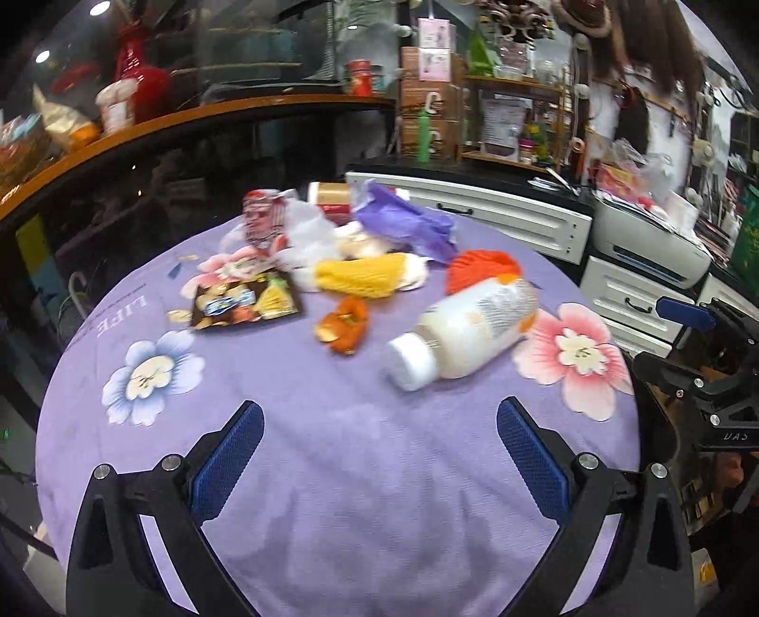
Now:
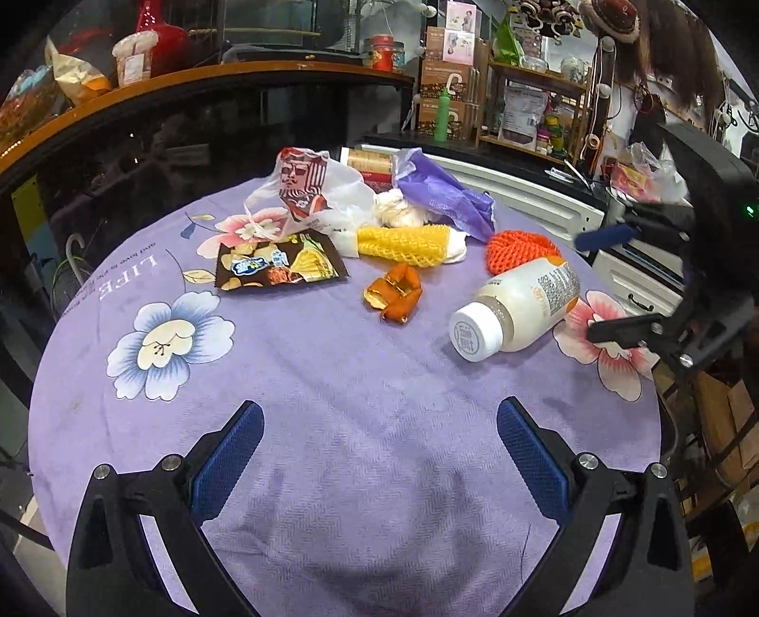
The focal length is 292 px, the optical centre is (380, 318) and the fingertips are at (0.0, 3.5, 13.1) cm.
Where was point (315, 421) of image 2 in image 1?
[263, 447]
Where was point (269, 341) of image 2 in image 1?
[232, 375]
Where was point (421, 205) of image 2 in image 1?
[379, 235]
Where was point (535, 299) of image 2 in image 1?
[471, 325]
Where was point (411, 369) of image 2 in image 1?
[353, 400]
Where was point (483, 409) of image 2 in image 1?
[415, 438]
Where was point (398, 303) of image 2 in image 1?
[346, 336]
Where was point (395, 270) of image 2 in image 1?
[345, 303]
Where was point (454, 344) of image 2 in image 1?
[392, 374]
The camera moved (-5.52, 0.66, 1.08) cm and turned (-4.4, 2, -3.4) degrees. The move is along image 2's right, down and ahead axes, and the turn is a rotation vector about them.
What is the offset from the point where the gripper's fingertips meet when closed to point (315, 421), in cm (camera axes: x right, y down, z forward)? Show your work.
In image 1: (263, 447)
Lens distortion: too large to triangulate
Estimated depth ≈ 17.5 cm
Right of the camera ≈ -4.1 cm
Down from the camera ≈ 6.6 cm
From the fingertips = (right, down, depth) − fingertips = (-4.1, 6.6, 17.5) − (0.0, 3.5, 13.1) = (-4.1, 3.1, 4.4) cm
Would the fingertips close on that exact spot? no
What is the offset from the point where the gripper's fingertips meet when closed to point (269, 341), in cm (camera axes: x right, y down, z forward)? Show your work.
In image 1: (232, 375)
Lens distortion: too large to triangulate
Estimated depth ≈ 22.2 cm
Right of the camera ≈ -8.9 cm
Down from the camera ≈ 1.8 cm
From the fingertips = (right, down, depth) − fingertips = (-8.9, 1.8, 22.2) − (0.0, 3.5, 13.1) = (-8.9, -1.7, 9.1) cm
Would the fingertips close on that exact spot? no
